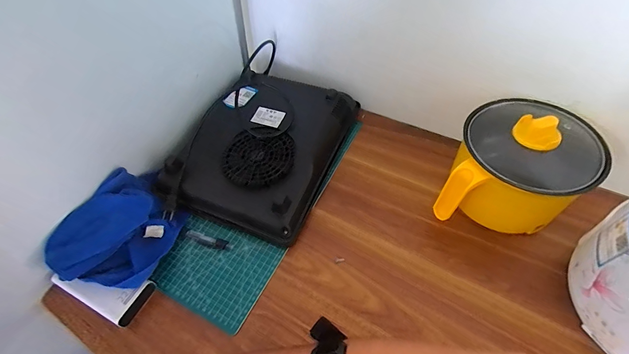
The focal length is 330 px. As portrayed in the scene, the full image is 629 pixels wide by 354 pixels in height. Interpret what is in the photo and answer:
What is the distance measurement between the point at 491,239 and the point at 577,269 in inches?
4.10

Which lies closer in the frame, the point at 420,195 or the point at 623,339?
the point at 623,339

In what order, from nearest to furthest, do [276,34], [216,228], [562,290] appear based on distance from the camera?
[562,290] → [216,228] → [276,34]

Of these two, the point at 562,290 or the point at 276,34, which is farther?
the point at 276,34

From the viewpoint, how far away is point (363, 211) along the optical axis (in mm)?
547

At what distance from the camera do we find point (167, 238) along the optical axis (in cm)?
51.4

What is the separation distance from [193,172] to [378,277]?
13.66 inches

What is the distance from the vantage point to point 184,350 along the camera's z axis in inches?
17.44

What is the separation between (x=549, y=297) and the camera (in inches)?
17.27

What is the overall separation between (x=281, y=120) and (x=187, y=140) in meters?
0.17

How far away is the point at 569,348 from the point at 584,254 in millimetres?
116

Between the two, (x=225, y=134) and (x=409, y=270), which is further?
(x=225, y=134)

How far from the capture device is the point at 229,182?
54.4cm

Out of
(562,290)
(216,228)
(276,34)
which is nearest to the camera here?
(562,290)

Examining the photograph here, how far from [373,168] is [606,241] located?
333mm

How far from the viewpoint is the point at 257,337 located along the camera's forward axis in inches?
17.33

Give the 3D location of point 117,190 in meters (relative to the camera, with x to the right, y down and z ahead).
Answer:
(-0.313, 0.021, 0.515)

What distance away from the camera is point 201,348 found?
440 mm

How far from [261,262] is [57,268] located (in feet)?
0.92

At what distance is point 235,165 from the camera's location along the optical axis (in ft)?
1.81

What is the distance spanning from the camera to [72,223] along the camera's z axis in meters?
0.49

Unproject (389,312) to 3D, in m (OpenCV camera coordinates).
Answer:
(0.102, 0.185, 0.448)

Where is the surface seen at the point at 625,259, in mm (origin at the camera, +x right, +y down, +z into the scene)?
(315, 83, 338)
